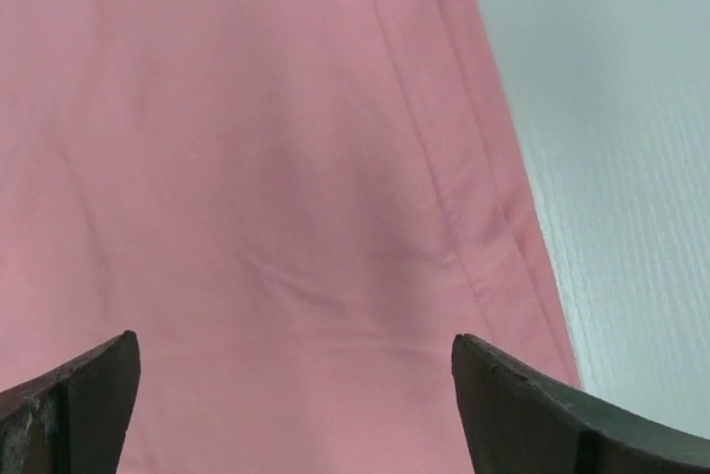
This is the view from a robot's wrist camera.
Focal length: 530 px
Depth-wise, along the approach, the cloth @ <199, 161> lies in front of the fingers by 10.4 cm.
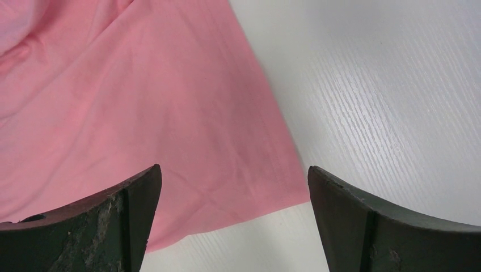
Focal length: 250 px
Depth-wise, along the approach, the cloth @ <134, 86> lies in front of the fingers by 10.7 cm.
